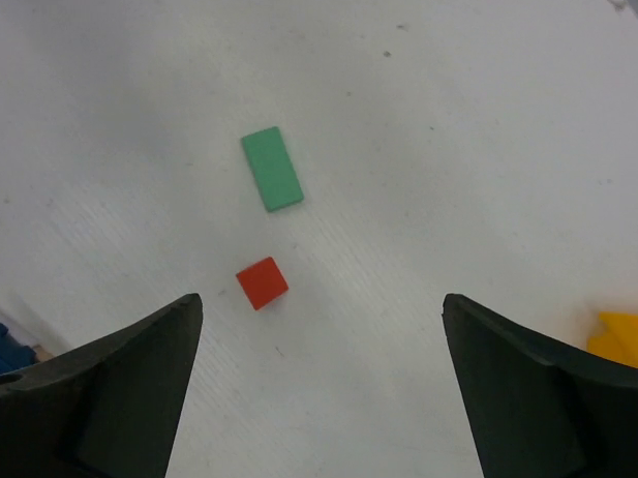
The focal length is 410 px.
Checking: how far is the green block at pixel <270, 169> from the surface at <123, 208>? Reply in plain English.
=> The Euclidean distance from the green block at pixel <270, 169> to the surface at <123, 208> measures 11.2 cm.
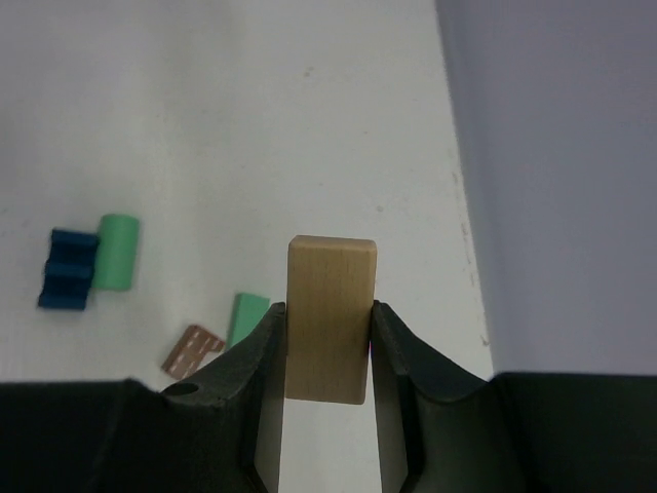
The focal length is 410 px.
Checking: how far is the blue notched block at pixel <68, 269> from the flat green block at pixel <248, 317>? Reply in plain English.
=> The Euclidean distance from the blue notched block at pixel <68, 269> to the flat green block at pixel <248, 317> measures 14.5 cm.
